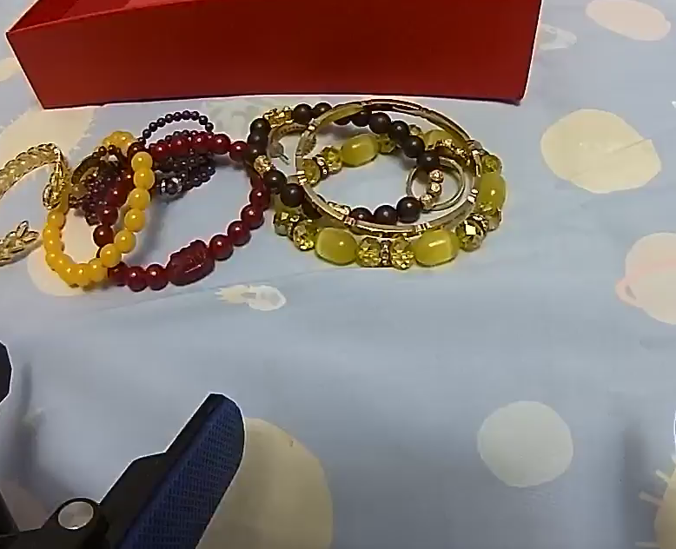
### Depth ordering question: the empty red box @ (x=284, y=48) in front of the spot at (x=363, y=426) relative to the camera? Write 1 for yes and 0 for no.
0

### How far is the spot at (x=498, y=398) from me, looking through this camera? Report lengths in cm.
13.6cm

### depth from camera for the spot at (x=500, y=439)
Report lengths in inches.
5.1in

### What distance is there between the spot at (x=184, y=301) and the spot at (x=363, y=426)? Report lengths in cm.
6.9cm

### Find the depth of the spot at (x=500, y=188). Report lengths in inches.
6.6in

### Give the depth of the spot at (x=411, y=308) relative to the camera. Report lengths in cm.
15.4cm

